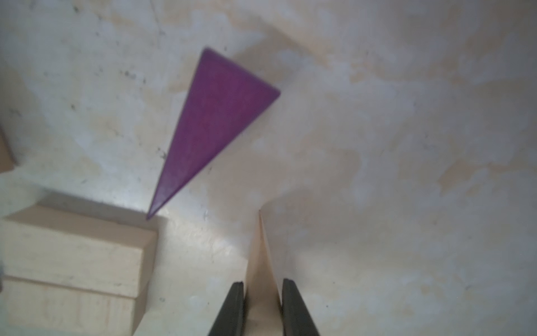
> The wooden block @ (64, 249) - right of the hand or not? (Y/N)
N
